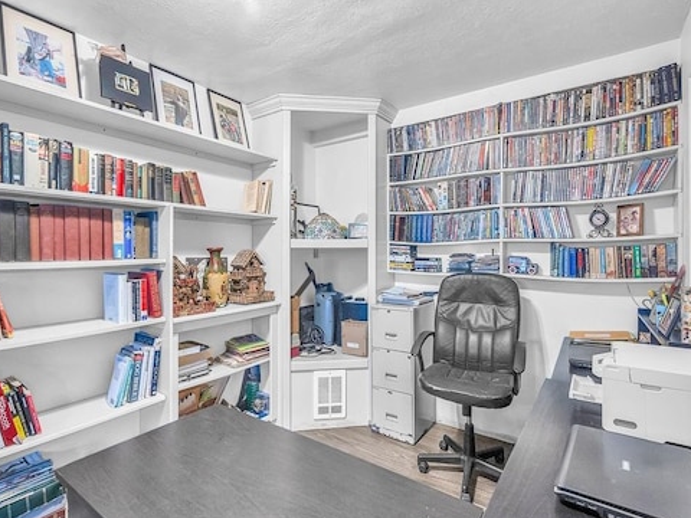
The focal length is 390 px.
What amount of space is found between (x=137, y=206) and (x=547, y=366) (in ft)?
9.35

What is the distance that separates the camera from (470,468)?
2.30 metres

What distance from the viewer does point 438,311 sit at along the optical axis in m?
2.66

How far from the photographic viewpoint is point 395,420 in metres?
2.84

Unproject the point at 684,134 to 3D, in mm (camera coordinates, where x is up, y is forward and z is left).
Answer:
(668, 2132, -1797)

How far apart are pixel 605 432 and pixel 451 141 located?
2232 mm

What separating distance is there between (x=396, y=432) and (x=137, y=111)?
8.95 ft

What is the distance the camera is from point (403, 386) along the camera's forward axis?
9.17 ft

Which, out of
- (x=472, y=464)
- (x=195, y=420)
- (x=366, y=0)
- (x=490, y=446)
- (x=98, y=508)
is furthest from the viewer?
(x=490, y=446)

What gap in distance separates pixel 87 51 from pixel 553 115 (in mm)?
2821

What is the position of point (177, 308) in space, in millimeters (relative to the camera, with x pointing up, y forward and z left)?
(-297, 2288, 1018)

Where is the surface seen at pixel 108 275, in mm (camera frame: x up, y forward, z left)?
(-88, 2042, 1298)

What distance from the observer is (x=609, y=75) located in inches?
95.3

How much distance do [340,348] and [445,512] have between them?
7.77 ft

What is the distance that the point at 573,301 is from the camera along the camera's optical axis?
8.65ft

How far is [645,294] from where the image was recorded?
2430 mm

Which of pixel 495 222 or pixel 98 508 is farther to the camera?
pixel 495 222

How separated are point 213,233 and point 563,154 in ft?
7.94

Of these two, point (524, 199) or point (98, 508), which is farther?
point (524, 199)

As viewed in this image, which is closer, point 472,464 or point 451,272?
point 472,464

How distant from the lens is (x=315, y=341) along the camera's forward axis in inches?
129

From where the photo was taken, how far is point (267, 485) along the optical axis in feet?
3.27

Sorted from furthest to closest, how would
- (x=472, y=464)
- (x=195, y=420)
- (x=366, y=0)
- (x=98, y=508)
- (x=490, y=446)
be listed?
(x=490, y=446) > (x=472, y=464) > (x=366, y=0) > (x=195, y=420) > (x=98, y=508)
